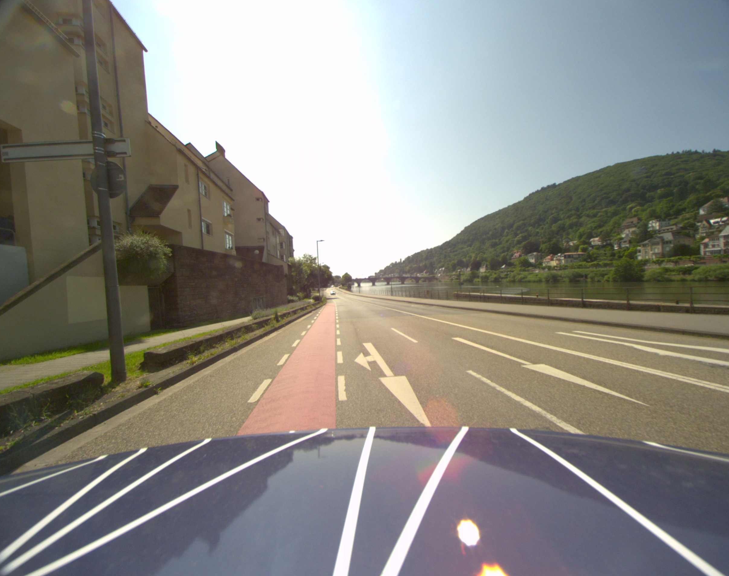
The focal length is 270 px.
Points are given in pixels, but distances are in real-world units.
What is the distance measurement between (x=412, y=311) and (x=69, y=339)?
16.7 metres

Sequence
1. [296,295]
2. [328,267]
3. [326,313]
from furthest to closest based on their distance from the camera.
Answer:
[328,267] → [296,295] → [326,313]

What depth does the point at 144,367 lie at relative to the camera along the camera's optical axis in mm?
5261

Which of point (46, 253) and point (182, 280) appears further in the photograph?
point (182, 280)

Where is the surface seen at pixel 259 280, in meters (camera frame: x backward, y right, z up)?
(-21.52, -8.12, 0.53)

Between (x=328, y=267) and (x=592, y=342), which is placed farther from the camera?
(x=328, y=267)

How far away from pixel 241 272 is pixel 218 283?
302 centimetres

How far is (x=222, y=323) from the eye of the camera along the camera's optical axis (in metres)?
13.8

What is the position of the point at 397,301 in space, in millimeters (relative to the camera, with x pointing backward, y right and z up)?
(-34798, 4342, -1787)

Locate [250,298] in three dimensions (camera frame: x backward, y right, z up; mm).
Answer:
(-19502, -7967, -740)

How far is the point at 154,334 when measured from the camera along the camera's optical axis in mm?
10698

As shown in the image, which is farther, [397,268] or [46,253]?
[397,268]

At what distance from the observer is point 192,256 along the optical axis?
1324cm

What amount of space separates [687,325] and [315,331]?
13.2 meters

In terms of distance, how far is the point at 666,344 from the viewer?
738cm

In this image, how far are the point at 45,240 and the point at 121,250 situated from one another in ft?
5.24

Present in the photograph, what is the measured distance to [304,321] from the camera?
15.1 m

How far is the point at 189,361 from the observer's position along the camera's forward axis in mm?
6012

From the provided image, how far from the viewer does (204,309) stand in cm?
1391

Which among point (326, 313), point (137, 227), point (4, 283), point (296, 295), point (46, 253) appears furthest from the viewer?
point (296, 295)

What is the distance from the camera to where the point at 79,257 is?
828cm

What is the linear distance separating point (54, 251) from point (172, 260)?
3.77 m

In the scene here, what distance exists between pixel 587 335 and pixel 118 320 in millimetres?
15825
